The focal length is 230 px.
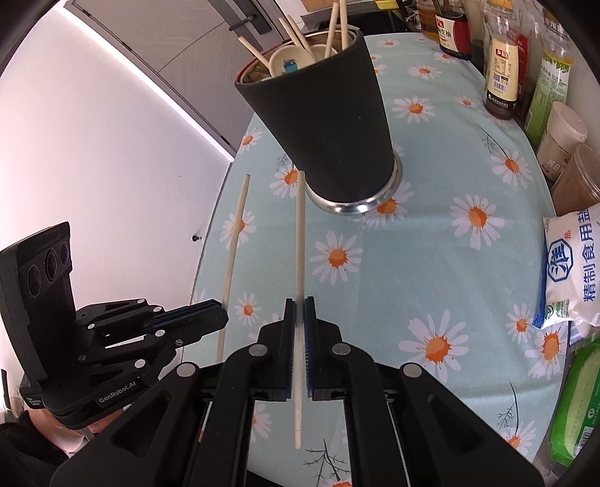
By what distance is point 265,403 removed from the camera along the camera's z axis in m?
0.20

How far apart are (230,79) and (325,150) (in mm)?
1332

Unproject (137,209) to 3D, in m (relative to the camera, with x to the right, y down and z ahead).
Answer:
(-0.955, -0.236, 1.115)

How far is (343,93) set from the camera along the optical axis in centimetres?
12.3

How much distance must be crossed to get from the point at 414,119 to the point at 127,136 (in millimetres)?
1465

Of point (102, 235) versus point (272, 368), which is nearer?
point (272, 368)

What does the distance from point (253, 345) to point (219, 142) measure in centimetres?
184.4

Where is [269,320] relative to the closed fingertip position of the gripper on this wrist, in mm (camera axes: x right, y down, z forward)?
(-32, 41, 110)

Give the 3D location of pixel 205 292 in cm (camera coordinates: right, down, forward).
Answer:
(-12.7, 5.9, 29.6)

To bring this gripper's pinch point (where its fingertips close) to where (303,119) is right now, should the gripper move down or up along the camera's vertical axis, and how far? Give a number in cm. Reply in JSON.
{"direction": "up", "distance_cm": 12.6}

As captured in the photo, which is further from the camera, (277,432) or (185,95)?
(185,95)

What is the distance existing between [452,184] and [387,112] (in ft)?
0.50

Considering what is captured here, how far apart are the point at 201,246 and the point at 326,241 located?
1.55 meters

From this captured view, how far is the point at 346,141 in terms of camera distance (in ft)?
0.52

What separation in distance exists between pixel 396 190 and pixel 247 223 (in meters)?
0.19

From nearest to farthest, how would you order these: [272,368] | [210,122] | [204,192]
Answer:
1. [272,368]
2. [210,122]
3. [204,192]

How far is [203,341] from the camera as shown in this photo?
268 mm

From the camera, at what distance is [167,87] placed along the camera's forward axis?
3.404 ft

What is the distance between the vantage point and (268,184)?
31.5cm

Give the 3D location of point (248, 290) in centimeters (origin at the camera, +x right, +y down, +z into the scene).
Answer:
(-5.8, 5.0, 26.5)

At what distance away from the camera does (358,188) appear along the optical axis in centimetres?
21.5

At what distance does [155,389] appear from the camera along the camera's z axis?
2.08 inches

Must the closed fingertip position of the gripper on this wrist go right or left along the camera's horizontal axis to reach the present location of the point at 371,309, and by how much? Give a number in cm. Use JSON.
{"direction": "right", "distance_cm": 6.6}

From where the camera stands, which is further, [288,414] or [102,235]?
[102,235]

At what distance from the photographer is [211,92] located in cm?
112.6

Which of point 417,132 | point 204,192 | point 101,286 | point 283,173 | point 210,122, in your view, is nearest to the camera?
point 417,132

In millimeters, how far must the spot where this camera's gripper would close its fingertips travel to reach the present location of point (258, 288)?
139
